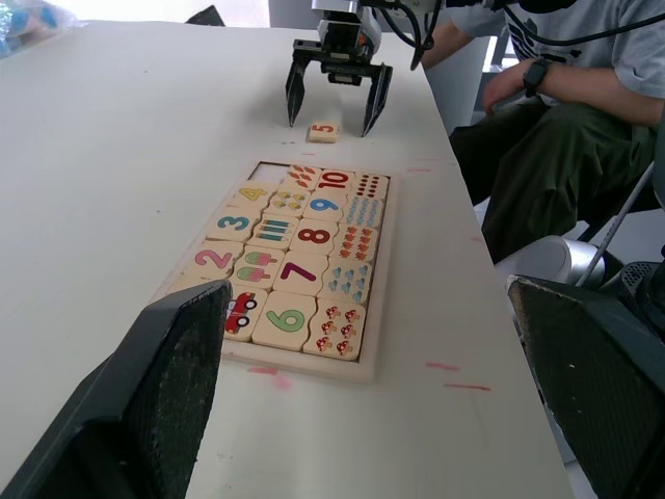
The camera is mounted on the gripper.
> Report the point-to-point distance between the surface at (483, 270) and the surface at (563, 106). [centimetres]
~75.8 centimeters.
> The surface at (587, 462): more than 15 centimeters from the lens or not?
No.
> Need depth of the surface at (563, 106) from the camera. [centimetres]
~84.0 centimeters.
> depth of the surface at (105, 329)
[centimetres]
~21.4 centimeters.
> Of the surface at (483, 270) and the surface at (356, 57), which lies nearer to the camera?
The surface at (483, 270).
